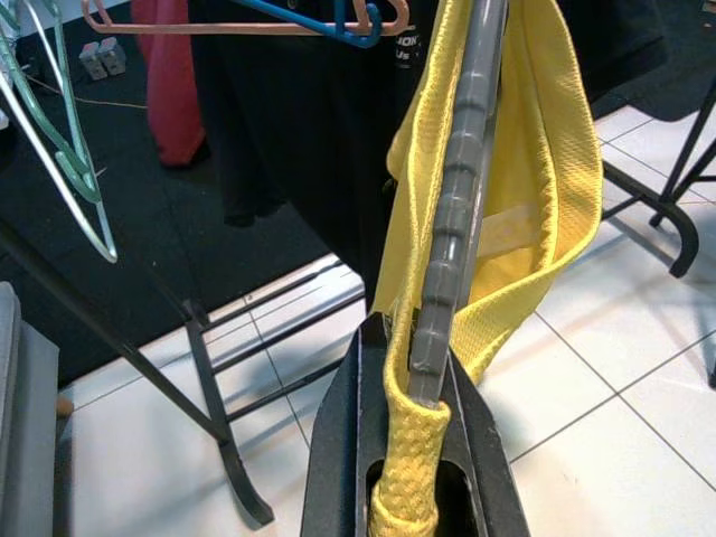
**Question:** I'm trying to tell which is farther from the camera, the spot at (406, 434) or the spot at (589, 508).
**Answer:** the spot at (589, 508)

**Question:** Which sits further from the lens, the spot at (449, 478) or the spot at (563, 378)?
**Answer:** the spot at (563, 378)

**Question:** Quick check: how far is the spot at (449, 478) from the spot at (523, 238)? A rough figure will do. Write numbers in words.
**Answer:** eight centimetres

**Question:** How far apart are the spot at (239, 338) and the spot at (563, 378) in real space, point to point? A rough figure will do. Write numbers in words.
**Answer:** seventy-one centimetres

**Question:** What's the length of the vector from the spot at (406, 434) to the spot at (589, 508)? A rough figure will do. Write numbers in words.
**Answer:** eighty-six centimetres

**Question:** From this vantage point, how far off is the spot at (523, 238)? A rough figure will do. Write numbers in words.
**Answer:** thirteen centimetres

